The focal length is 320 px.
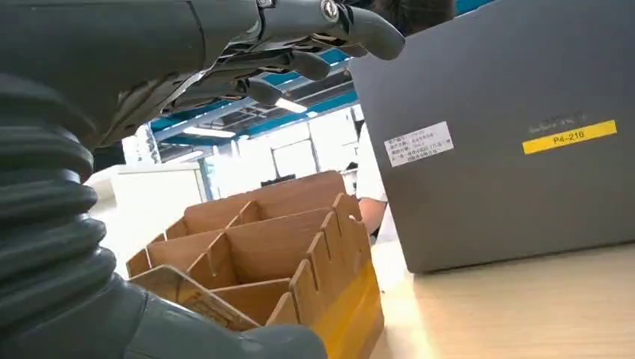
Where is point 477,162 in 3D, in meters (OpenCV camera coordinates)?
(0.154, -0.023, 0.325)

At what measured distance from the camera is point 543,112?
0.977 ft

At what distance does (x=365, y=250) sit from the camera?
0.267 m

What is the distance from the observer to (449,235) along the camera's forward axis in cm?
34.8

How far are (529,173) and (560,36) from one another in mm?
124

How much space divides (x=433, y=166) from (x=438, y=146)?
2.1 cm

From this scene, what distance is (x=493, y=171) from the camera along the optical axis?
1.056ft

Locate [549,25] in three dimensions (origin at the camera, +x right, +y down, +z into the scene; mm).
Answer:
(199, -142, 283)

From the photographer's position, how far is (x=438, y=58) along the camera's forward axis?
12.40 inches

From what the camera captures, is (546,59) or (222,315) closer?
(222,315)

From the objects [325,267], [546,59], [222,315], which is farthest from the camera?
[546,59]

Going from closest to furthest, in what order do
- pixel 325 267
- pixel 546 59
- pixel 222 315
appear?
pixel 222 315 → pixel 325 267 → pixel 546 59

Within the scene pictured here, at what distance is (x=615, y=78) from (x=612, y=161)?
0.071 m

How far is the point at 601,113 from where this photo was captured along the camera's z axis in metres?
0.282

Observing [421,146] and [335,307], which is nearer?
[335,307]

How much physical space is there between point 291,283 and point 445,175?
0.750 feet

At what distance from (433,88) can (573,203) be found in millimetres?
172

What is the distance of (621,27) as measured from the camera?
266 mm

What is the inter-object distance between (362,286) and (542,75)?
25.1 cm

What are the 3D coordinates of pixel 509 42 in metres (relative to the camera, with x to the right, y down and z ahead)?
(0.171, -0.133, 0.296)

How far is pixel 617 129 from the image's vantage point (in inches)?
11.03

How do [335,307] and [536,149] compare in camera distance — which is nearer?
[335,307]

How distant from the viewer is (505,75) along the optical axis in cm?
30.2
